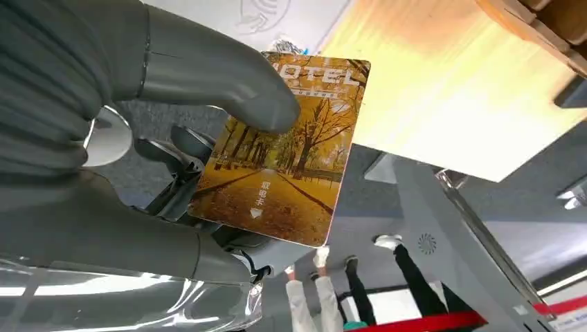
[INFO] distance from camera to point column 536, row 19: 14 cm
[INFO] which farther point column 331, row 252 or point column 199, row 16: Point column 331, row 252
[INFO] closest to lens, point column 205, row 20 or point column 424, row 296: Point column 205, row 20
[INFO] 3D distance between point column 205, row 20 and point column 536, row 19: 17 cm
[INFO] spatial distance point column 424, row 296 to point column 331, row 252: 74 cm
